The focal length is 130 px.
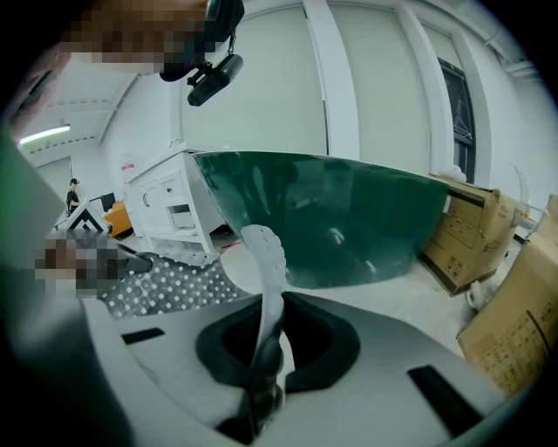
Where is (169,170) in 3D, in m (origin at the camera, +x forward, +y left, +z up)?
(0.654, 0.710, 0.354)

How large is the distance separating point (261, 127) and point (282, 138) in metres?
0.246

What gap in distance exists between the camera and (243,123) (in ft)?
3.536

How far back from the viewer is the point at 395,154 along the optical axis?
0.852 m

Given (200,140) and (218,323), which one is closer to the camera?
(218,323)

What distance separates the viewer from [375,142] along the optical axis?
0.871 metres

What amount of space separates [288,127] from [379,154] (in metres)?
0.838

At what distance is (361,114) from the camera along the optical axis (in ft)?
2.681

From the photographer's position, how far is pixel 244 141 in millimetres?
1143

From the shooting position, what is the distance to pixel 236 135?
1133 mm

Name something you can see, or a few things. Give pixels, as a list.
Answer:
- bathtub (340,219)

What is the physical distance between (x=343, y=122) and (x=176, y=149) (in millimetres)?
1162

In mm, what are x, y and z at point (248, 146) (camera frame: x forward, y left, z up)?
(1153, 325, 783)

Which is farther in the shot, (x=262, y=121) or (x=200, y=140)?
(x=200, y=140)

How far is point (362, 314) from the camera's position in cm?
6.2

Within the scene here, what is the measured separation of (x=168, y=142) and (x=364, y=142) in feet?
6.869

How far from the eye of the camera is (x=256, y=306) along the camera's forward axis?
3.12 inches
